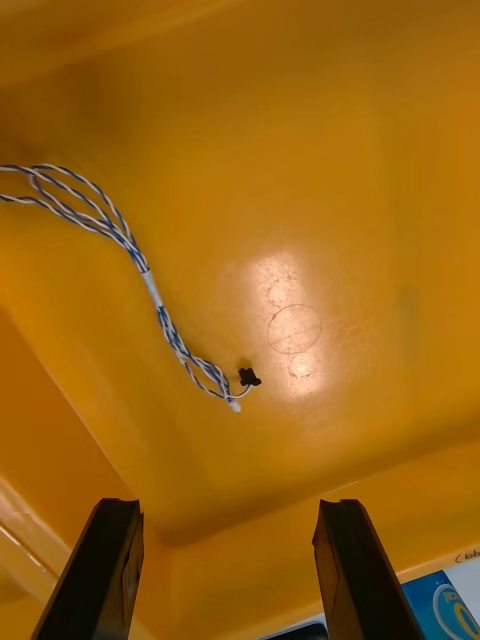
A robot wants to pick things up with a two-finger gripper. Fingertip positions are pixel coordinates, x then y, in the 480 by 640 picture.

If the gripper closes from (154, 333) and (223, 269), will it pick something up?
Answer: No

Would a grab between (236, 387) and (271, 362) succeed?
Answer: No

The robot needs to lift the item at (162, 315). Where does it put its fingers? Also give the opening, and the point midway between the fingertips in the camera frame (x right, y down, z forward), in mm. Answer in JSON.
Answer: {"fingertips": [[162, 400], [227, 326]], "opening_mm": 59, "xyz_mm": [-21, 25, 218]}

